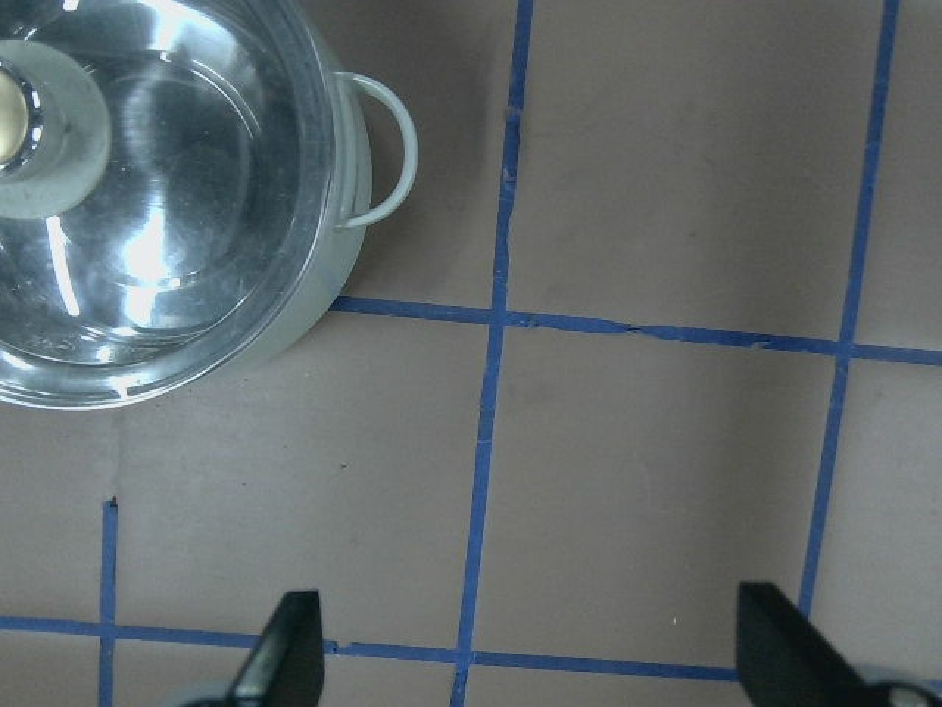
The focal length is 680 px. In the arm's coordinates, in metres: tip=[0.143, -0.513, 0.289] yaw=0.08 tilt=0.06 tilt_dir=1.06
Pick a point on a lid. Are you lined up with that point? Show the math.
Lid: at (168, 128)
Going straight down, the gripper lands at: (478, 413)
Gap right in the picture ≈ -0.176 m
Gap up in the picture ≈ 0.178 m
Picture right, in the arm's axes = (cos(yaw), sin(yaw)) = (cos(0.08), sin(0.08)) = (0.997, 0.080)
Picture up, in the arm's axes = (-sin(yaw), cos(yaw)) = (-0.080, 0.997)
Move = gap right · picture right + gap up · picture up = -0.176 · (0.997, 0.080) + 0.178 · (-0.080, 0.997) = (-0.190, 0.163) m
Goal = tip + move = (0.143, -0.513) + (-0.190, 0.163) = (-0.047, -0.350) m
Distance to move = √((-0.190)² + 0.163²) = 0.250 m
Lined up (within 0.02 m)? 0.250 ≥ 0.02, so no
